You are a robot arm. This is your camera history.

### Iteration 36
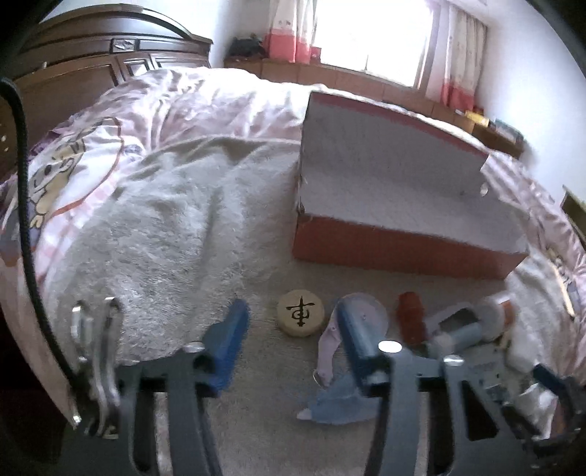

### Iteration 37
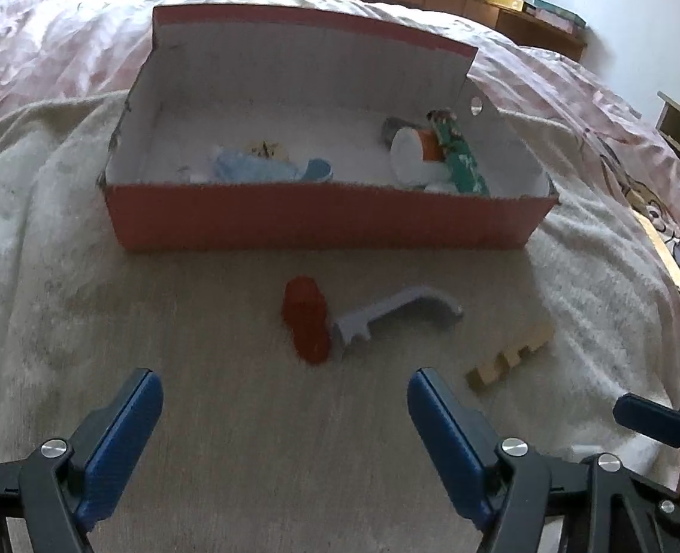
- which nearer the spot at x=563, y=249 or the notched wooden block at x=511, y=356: the notched wooden block at x=511, y=356
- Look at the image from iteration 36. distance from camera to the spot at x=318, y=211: 0.211 m
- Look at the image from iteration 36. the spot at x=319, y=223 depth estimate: 0.142 m
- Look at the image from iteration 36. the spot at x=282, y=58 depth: 1.719 m
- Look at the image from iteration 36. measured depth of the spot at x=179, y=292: 0.138 m
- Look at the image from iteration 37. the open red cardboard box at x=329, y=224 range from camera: 0.190 m
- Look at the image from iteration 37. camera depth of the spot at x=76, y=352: 0.137 m
